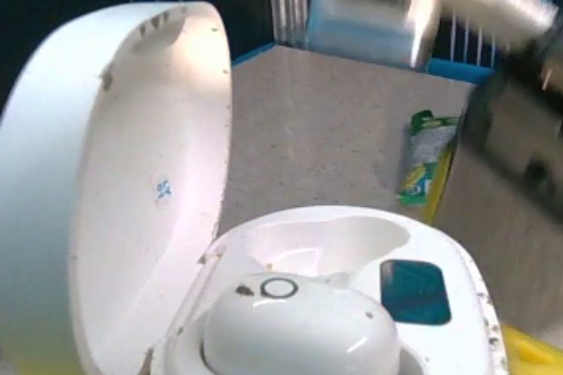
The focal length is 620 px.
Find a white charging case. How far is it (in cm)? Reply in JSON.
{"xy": [105, 266], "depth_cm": 6.2}
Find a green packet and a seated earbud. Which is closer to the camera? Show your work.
Green packet: pixel (430, 132), depth ≈ 56.2 cm
Seated earbud: pixel (318, 344), depth ≈ 5.9 cm
Compare the depths: 5.9 < 56.2
Closer to the camera: seated earbud
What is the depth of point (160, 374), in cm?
6.3
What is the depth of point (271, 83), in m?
0.753
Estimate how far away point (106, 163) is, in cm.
6.5
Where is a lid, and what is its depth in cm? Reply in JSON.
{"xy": [108, 166], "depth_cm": 6.5}
